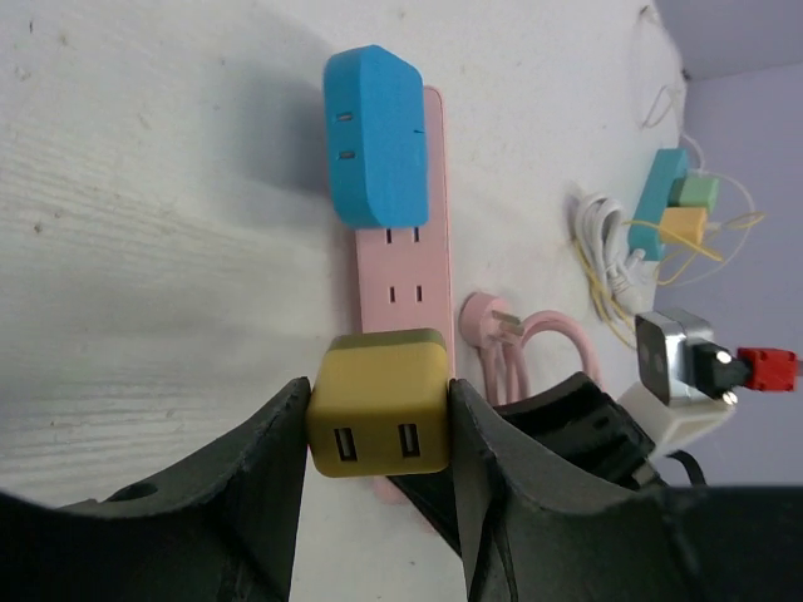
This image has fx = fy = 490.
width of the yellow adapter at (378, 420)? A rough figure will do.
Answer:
4 cm or so.
